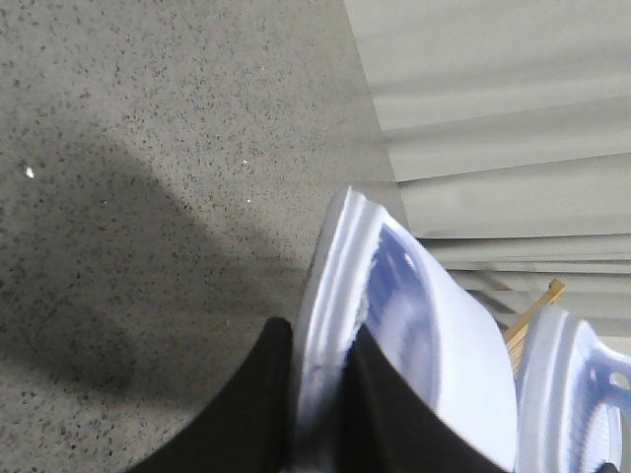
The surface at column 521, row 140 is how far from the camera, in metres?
about 0.702 m
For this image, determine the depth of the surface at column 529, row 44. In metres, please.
about 0.583 m
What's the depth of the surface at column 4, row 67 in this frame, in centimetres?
about 17.7 cm
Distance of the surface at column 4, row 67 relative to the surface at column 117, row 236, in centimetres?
about 8.2 cm
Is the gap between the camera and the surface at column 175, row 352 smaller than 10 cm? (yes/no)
no
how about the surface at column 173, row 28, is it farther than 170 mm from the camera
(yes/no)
yes
